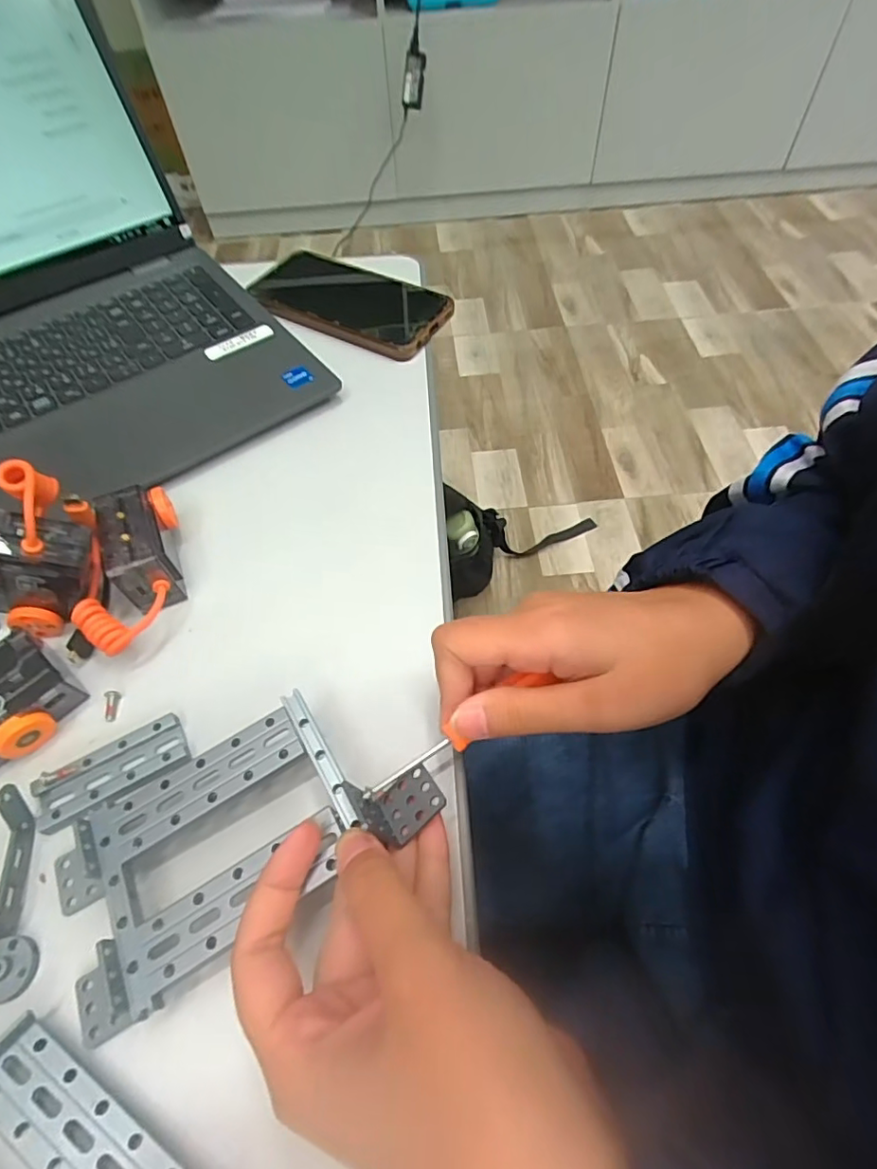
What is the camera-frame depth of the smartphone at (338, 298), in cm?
44.6
